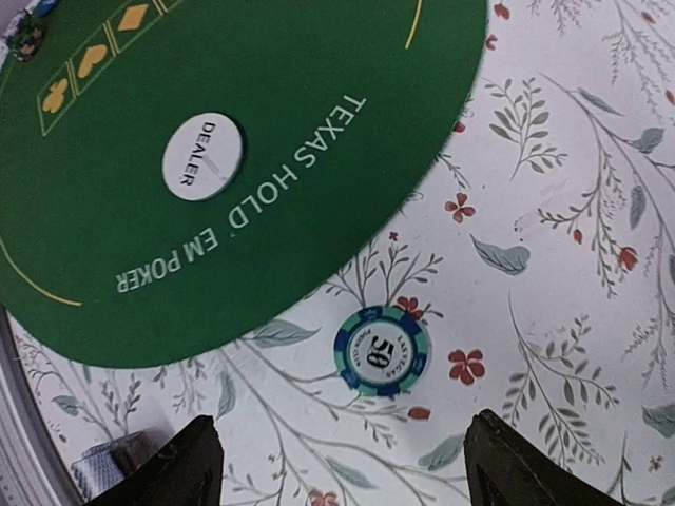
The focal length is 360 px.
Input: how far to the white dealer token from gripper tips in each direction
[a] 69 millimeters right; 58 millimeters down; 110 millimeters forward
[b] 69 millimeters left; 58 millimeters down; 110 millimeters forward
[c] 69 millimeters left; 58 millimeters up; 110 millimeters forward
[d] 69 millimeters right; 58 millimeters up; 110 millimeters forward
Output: c
